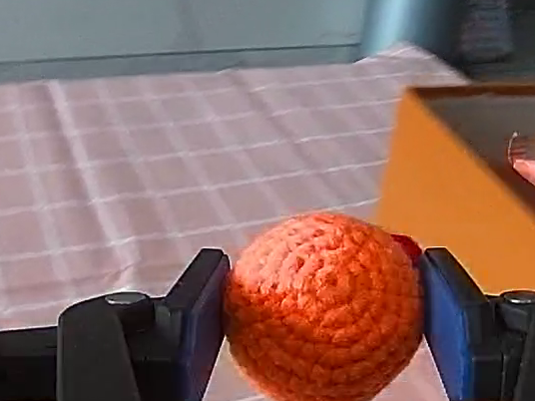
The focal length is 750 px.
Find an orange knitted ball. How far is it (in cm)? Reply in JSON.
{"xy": [325, 295], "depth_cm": 12.0}
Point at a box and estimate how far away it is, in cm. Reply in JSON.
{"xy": [453, 192], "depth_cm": 37.0}
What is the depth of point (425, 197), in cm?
39.4
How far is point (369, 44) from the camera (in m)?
1.823
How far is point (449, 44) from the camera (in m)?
1.788
